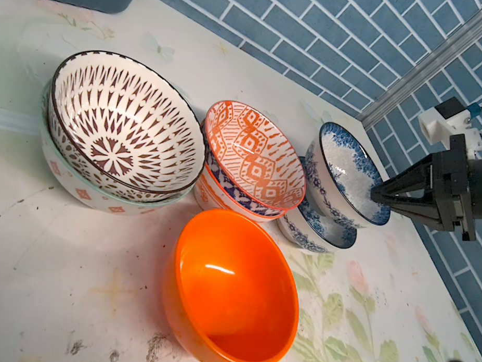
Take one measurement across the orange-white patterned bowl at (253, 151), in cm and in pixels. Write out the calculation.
Physical size ≈ 12.4 cm
Opposite edges: (208, 110), (300, 202)
Size in the image = √((300 - 208)² + (202 - 110)²) = 130 px
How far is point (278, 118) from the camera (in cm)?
57.5
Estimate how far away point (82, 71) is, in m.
0.252
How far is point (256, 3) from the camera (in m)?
0.611
